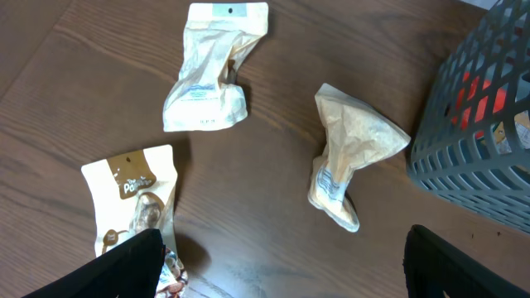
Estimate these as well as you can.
If a waterline drawn on the image rose steadily from its bottom edge, which of the tan packet near (131, 179) or the cream packet near (204, 106) would it reach first? the tan packet
From the wrist camera's view, on which side of the gripper, right or left, could another object sit without sharing the cream packet near (204, 106)'s side? right
